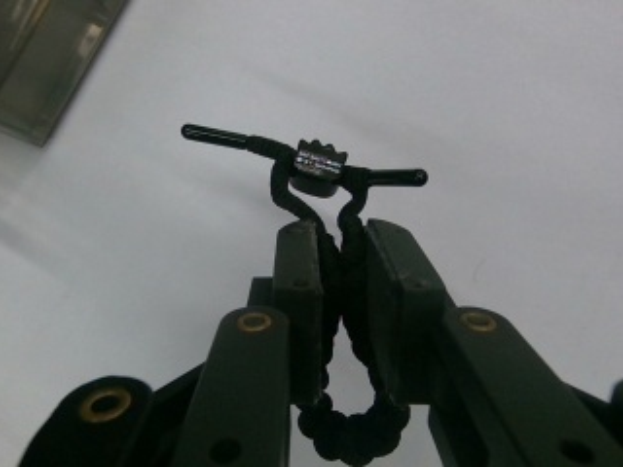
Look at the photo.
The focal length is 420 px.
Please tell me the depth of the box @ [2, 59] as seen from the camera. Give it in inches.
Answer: approx. 5.7 inches
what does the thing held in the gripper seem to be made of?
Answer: it looks like it's mostly braided cord, with some shiny hard pieces at the ends.
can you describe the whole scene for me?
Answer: two dark gripper jaws reach in from the bottom and pinch a black braided cord loop, which has a jagged-edged slider and two shiny end tips sticking out to the sides. the background is a plain whitish surface. part of a clear or greyish box-like container is visible in the top left corner.
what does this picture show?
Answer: a black gripper is holding a looped black braided cord with a small bead-like piece and two shiny tips over a pale surface.
